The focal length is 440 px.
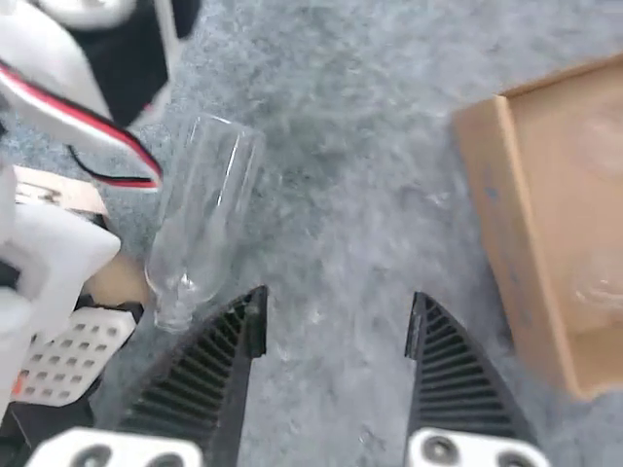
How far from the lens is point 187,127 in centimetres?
24.5

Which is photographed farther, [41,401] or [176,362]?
[41,401]

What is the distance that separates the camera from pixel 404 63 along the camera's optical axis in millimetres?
248

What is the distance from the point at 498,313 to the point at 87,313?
0.234 meters

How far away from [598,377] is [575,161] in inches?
4.76

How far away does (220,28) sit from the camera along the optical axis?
241mm

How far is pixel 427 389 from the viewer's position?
95 millimetres

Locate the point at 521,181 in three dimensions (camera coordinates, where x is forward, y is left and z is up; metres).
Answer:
(0.207, -0.094, 0.025)

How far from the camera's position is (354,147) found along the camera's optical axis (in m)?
0.251

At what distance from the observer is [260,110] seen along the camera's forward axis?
24.6 cm

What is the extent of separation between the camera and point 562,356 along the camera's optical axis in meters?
0.217

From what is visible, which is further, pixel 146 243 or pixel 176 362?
pixel 146 243

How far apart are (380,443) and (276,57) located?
0.765 feet

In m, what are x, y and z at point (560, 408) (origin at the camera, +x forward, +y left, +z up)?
(0.271, -0.148, -0.107)

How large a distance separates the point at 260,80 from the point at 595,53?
0.192 m

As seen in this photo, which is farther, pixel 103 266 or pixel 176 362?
pixel 103 266

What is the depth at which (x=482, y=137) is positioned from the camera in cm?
22.5

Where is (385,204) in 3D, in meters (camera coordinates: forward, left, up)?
(0.254, -0.038, 0.017)

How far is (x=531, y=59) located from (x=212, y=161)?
0.623 ft

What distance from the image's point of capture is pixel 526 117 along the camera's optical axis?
0.254m

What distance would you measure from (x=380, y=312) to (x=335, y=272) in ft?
0.118
